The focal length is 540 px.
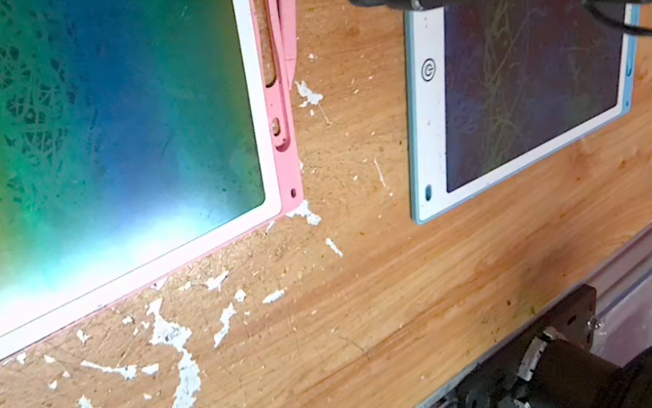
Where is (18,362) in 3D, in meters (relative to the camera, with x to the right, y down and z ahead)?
(-0.130, 0.063, 0.214)

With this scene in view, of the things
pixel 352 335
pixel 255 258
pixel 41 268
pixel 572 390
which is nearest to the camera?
pixel 41 268

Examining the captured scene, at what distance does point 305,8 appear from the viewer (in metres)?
0.271

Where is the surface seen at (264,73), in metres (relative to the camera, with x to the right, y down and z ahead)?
(-0.032, -0.061, 0.264)

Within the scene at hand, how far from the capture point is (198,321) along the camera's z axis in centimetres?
27.4

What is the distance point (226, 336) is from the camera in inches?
11.34

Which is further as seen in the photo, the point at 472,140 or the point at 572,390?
the point at 572,390

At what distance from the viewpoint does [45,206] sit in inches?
7.96

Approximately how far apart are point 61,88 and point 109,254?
0.234 ft

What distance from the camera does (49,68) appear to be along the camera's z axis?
0.190 metres

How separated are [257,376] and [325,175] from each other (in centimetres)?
11.3

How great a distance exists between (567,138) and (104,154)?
389 mm

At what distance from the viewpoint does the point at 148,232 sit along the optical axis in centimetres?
23.7

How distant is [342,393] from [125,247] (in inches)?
7.51

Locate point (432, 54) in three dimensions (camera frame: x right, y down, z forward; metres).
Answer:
(0.062, -0.086, 0.342)

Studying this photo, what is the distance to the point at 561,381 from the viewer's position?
492 mm

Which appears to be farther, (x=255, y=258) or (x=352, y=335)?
(x=352, y=335)

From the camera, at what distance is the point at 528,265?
0.491 meters

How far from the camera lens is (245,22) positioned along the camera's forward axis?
0.247 metres

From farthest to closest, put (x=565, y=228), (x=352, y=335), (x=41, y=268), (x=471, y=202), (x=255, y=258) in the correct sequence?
(x=565, y=228) > (x=471, y=202) > (x=352, y=335) > (x=255, y=258) > (x=41, y=268)

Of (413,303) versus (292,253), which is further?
(413,303)

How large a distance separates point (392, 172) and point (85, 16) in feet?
0.688

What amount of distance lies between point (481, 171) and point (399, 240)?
84 millimetres
